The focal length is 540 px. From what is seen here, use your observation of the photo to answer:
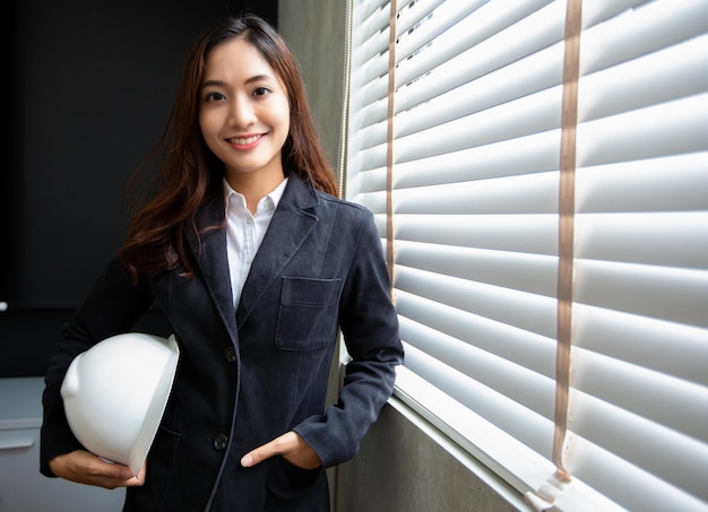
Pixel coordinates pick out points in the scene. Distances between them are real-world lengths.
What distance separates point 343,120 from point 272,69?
0.43 m

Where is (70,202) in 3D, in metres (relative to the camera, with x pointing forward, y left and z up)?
(2.12, 1.11, 0.21)

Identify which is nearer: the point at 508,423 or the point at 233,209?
the point at 508,423

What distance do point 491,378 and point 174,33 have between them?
78.4 inches

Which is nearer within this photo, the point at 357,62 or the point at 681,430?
the point at 681,430

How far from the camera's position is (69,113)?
2.10 m

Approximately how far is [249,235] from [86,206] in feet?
4.50

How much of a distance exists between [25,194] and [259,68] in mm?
1516

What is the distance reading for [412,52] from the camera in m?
1.10

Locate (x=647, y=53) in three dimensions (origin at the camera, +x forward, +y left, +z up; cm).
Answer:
(56, -30, 21)

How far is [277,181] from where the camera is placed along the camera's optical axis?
3.72 ft

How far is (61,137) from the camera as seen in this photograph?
2.10m

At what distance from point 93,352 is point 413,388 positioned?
1.96 feet

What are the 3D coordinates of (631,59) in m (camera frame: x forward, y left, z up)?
(0.58, -0.30, 0.21)

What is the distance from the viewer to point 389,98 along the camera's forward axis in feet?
3.94

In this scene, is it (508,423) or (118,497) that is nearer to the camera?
(508,423)

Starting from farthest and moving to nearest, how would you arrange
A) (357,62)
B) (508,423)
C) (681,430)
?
(357,62) > (508,423) > (681,430)

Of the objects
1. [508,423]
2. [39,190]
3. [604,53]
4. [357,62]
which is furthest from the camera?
[39,190]

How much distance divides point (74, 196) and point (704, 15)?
2.16 m

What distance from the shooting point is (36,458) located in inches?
69.4

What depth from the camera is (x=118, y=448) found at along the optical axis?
0.91 m

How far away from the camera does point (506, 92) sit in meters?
0.80

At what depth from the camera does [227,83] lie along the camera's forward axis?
101 cm
